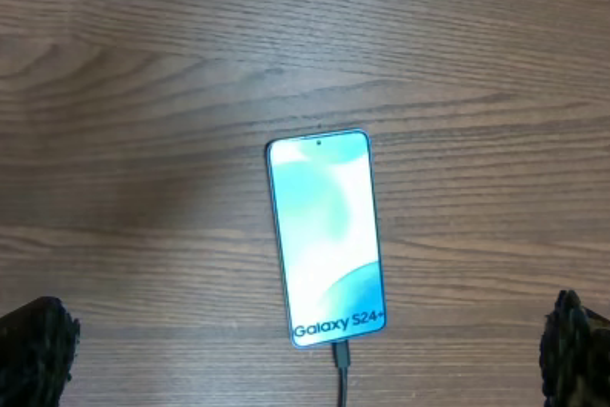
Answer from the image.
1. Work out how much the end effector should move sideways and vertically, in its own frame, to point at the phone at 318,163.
0.4 centimeters right; 9.5 centimeters down.
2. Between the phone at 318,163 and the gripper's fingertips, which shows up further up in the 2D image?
The phone at 318,163.
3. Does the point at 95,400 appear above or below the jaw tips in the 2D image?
Below.
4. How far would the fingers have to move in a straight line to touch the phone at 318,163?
26.7 centimeters.
